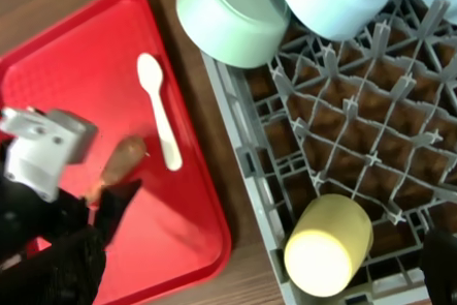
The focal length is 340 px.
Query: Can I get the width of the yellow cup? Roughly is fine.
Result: 6 cm
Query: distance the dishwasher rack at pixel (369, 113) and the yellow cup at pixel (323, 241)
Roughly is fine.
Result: 16 cm
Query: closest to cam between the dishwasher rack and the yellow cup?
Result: the yellow cup
